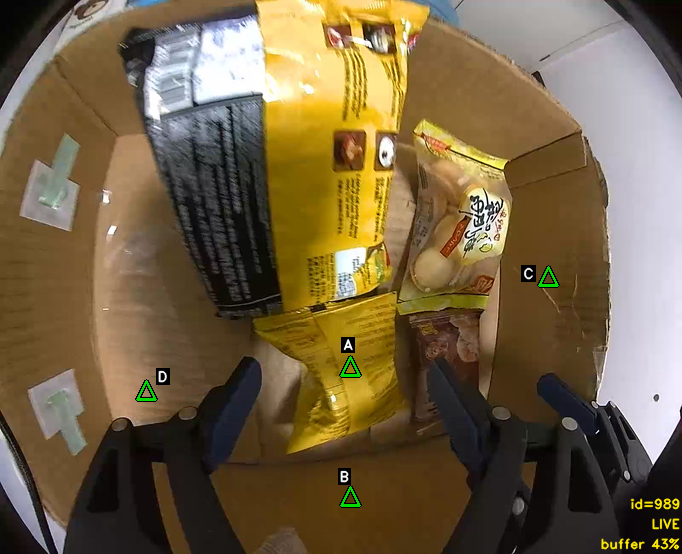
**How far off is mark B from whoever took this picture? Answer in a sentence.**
The photo places mark B at a depth of 5.0 inches.

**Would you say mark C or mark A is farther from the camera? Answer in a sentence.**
Of mark C and mark A, the one sitting further away is mark C.

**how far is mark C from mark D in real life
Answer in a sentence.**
The real-world distance between mark D and mark C is approximately 11.7 inches.

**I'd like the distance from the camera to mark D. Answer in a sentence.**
By my estimate, mark D is 5.0 inches from the camera.

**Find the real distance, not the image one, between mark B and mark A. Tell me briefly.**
From mark B to mark A it is 3.6 inches.

